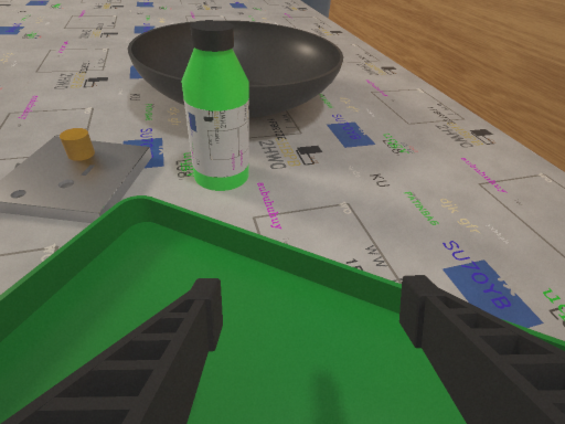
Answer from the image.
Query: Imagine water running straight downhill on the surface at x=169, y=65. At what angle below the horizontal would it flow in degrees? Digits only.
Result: 39
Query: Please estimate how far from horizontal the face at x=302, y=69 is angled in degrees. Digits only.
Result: 39
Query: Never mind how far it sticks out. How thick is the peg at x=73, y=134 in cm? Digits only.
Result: 2.3
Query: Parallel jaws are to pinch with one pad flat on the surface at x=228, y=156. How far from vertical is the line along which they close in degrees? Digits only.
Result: 90
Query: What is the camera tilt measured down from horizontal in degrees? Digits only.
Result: 41
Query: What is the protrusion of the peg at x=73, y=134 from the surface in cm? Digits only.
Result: 2.1
